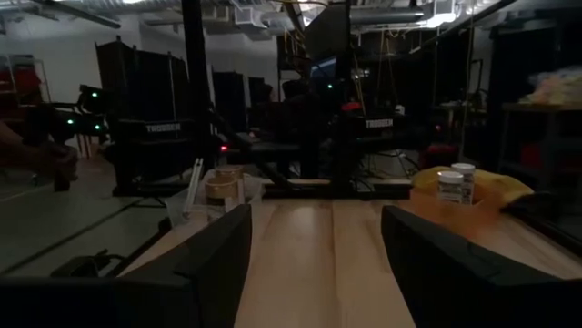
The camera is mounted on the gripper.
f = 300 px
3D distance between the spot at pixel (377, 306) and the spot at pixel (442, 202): 283 millimeters
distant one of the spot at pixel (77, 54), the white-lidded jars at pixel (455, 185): the spot at pixel (77, 54)
